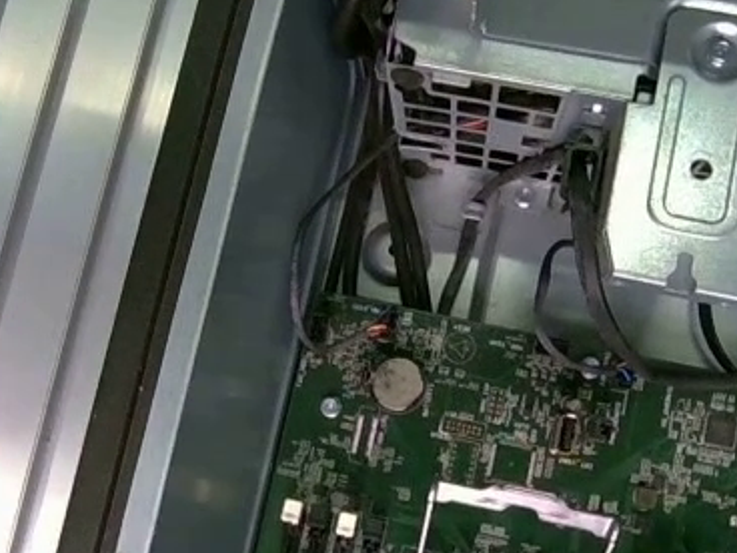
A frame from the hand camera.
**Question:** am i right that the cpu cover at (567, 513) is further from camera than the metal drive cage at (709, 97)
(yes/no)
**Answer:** Yes.

